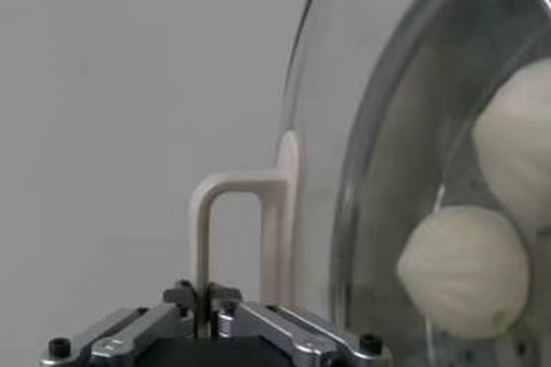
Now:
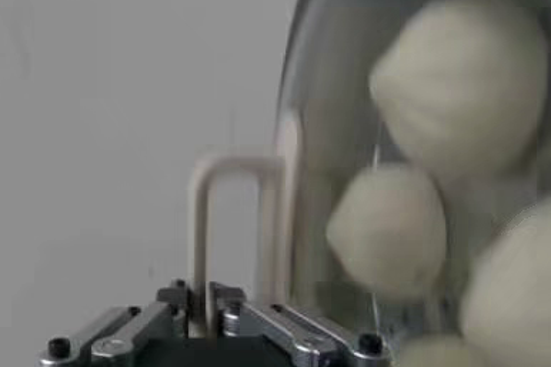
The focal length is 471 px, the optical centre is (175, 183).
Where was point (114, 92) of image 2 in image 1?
[171, 115]
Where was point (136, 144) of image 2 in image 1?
[187, 168]
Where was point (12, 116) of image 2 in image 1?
[68, 130]
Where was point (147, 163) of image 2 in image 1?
[197, 187]
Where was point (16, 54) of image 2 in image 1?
[79, 71]
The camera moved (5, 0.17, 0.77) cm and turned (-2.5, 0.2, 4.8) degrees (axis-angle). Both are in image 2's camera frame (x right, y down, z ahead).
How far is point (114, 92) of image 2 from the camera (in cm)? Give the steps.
Same point in image 1: (171, 115)
Lens distortion: small
Corrected for the turn = (171, 115) rotated by (2.5, -0.2, -4.8) degrees = (163, 95)
Disparity in x = 163 - 114 = 49 px
Pixels from centre = 163 - 175 = -12 px
Depth = (focal length * move right - pixels from centre * move ahead) / disparity = (471 * 5 - (-12) * 0.77) / 49 = (2355 - (-9.24)) / 49 = 2364.24 / 49 = 48.2 cm
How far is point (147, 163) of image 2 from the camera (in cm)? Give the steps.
Same point in image 1: (197, 187)
Lens distortion: small
Corrected for the turn = (197, 187) rotated by (2.5, -0.2, -4.8) degrees = (195, 165)
Disparity in x = 195 - 147 = 48 px
Pixels from centre = 195 - 175 = 20 px
Depth = (focal length * move right - pixels from centre * move ahead) / disparity = (471 * 5 - 20 * 0.77) / 48 = (2355 - 15.4) / 48 = 2339.6 / 48 = 48.7 cm
